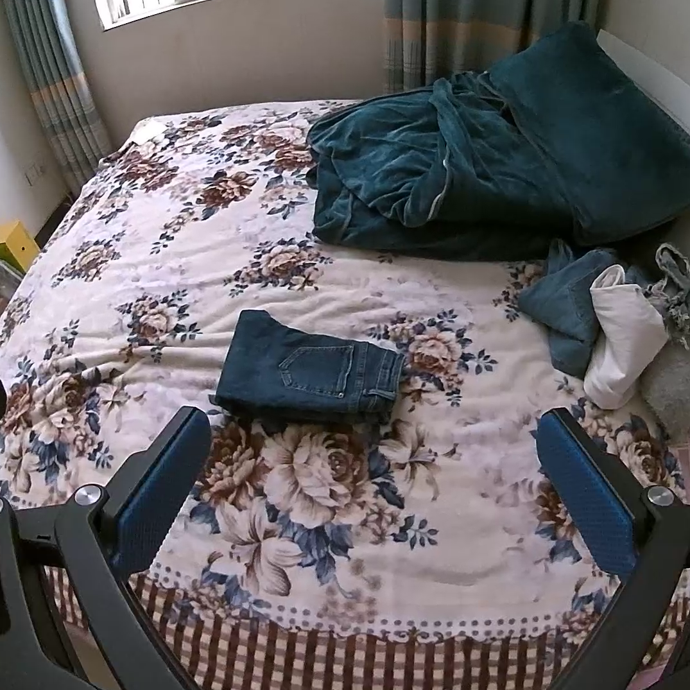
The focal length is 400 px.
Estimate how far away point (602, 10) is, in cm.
110.0
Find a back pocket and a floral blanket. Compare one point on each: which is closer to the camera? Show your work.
Back pocket: at (309, 369), depth ~ 68.4 cm
Floral blanket: at (413, 554), depth ~ 50.8 cm
Comparison: 50.8 < 68.4
Closer to the camera: floral blanket
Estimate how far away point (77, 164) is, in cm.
172.0
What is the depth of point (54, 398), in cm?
63.4
